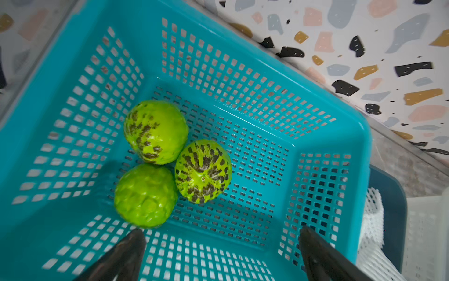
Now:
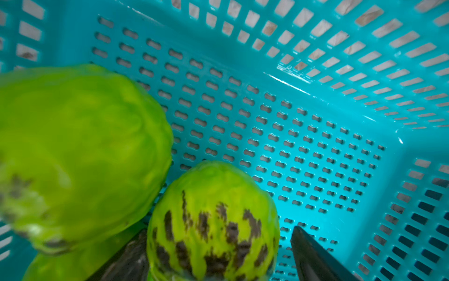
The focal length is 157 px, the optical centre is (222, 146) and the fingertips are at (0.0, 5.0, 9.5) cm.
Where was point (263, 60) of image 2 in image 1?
[223, 106]
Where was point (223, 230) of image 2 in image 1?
[209, 150]
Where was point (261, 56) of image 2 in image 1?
[222, 104]
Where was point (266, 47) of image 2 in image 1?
[225, 101]
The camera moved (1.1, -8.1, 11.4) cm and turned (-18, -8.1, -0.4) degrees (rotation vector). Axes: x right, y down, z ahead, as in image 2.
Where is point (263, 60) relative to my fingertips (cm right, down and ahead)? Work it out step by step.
Match in image 1: (223, 106)
Lens distortion: small, but non-square pixels can throw off triangulation
Depth by eye: about 10.6 cm
Right of the camera: about 2.8 cm
Down from the camera: about -5.4 cm
From the fingertips = (right, down, depth) - fingertips = (2.8, -5.4, 10.6) - (0.0, 5.0, 9.5) = (2.8, -10.4, 1.1) cm
Is that point where the fingertips would close? no
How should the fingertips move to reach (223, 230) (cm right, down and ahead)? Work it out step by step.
Match in image 1: (209, 150)
Lens distortion: small
Corrected for the turn = (209, 150) rotated by (18, 8.1, 0.4) degrees = (231, 99)
Shift in y = 99 - 230 = -131 px
Pixels from centre = 99 - 146 = -47 px
Depth = (focal length * move down - pixels from centre * move ahead) / shift = (157 * (-8.1) - (-47) * 11.4) / (-131) = (-1271.7 - (-535.8)) / (-131) = -735.9 / (-131) = 5.6 cm
Right of the camera: about 0.0 cm
Down from the camera: about 2.8 cm
From the fingertips = (right, down, depth) - fingertips = (0.0, 2.8, 5.6) - (0.0, 5.0, 9.5) = (0.0, -2.2, -3.9) cm
Is that point where the fingertips would close? no
